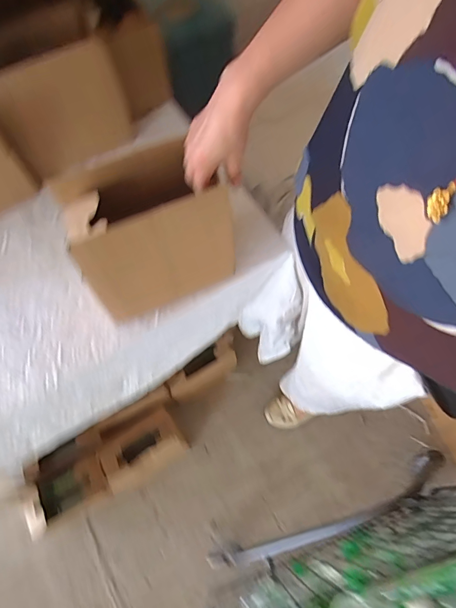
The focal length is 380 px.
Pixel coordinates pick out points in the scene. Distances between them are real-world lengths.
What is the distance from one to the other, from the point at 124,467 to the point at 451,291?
1028mm

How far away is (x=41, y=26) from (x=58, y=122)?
15.8cm

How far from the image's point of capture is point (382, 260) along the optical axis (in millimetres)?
287

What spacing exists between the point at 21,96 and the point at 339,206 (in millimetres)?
609

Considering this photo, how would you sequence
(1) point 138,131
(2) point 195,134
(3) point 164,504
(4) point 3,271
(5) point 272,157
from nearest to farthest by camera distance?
(2) point 195,134
(4) point 3,271
(1) point 138,131
(5) point 272,157
(3) point 164,504

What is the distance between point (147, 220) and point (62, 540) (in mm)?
1104

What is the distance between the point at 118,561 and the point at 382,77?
1.31 metres

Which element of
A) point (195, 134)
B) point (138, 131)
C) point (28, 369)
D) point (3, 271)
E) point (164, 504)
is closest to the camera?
point (195, 134)

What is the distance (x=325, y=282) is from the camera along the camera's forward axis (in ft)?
1.34

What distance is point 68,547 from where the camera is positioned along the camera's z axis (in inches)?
43.85

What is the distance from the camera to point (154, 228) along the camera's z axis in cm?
49.5

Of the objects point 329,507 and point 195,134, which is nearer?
point 195,134

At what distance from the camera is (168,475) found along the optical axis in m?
1.17

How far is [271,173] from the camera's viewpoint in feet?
3.49

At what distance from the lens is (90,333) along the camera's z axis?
0.66 meters

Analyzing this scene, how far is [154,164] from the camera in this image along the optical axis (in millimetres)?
547

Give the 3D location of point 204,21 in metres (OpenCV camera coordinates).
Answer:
(-0.077, -0.932, 1.241)

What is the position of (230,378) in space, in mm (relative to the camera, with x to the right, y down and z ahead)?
(8, 260, 1305)

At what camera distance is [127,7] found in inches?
32.11

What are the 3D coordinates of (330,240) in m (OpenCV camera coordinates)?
(0.099, -0.061, 0.359)

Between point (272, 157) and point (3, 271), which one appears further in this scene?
point (272, 157)

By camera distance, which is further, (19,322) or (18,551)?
(18,551)

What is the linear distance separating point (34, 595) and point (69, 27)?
4.976 ft
